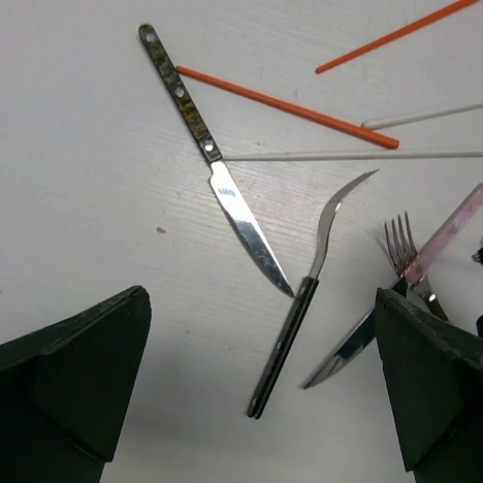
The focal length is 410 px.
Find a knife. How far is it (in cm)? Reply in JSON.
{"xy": [233, 203], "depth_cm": 31.3}
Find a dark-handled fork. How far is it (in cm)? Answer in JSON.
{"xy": [403, 252], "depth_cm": 33.6}
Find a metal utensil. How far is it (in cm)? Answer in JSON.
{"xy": [309, 286], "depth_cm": 31.4}
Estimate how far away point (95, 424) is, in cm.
10.6
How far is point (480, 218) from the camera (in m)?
0.350
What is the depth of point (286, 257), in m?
0.319
